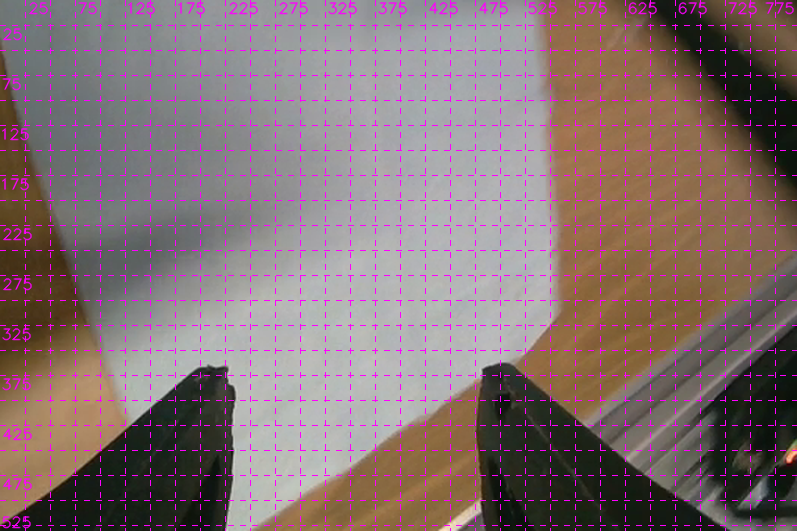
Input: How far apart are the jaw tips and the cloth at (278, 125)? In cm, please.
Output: That's about 6.1 cm.
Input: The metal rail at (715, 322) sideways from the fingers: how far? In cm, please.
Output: For the metal rail at (715, 322): 17.8 cm to the right.
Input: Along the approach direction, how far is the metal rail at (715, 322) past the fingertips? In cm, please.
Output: 16.1 cm or so.
